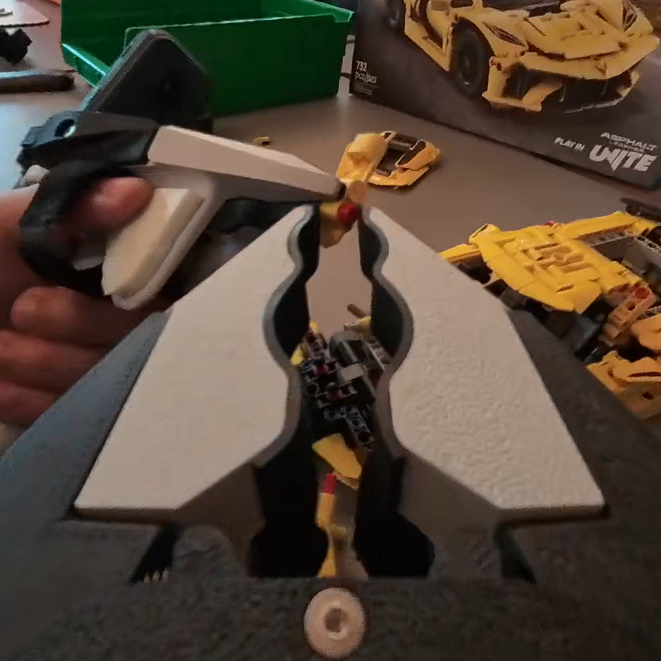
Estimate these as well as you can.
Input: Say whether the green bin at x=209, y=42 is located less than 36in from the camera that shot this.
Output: yes
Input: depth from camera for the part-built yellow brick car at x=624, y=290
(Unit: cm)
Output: Its depth is about 24.6cm.
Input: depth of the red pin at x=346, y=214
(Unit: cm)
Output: Roughly 14.3cm from the viewpoint.
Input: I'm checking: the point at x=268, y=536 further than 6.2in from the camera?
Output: yes
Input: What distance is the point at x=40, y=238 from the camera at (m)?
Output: Approximately 0.158m.
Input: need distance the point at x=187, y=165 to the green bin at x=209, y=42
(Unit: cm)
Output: Estimated: 43.9cm.
